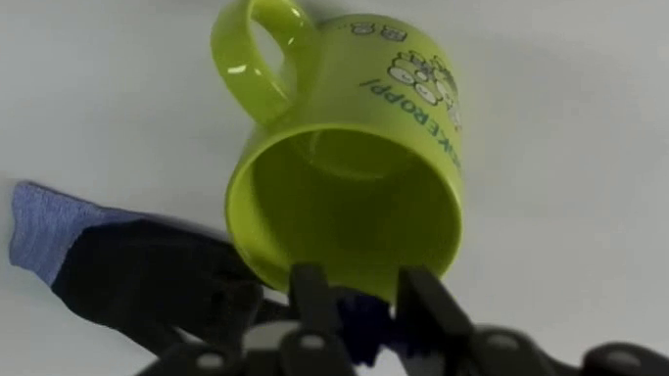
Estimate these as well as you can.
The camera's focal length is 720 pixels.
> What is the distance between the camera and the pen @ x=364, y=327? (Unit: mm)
163 millimeters
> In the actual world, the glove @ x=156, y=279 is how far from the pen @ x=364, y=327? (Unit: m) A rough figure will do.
0.27 meters
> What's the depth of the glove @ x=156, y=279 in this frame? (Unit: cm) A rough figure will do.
41 centimeters
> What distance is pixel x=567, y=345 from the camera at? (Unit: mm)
429 millimeters
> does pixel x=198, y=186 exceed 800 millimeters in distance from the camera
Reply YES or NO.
NO
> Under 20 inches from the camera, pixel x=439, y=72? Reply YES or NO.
YES
